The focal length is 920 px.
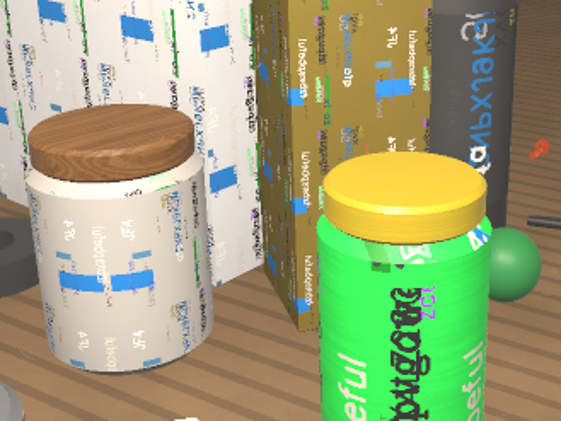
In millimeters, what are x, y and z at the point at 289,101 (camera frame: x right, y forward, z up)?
(4, 429, 51)

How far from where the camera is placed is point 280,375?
0.439 m

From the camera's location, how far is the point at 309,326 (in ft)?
1.554

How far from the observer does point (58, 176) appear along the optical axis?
411 millimetres

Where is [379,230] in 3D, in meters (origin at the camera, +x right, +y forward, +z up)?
(0.035, 0.327, -0.007)

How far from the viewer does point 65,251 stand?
42.1 centimetres

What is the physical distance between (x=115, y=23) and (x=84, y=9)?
0.088ft

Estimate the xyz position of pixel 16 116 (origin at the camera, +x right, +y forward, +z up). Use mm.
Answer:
(-167, 615, 61)

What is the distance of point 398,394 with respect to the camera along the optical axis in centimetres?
34.8

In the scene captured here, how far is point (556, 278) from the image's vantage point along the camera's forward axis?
1.680ft

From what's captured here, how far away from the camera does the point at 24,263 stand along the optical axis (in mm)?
527

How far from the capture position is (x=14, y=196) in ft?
2.127

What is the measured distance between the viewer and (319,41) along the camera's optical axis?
41.8cm
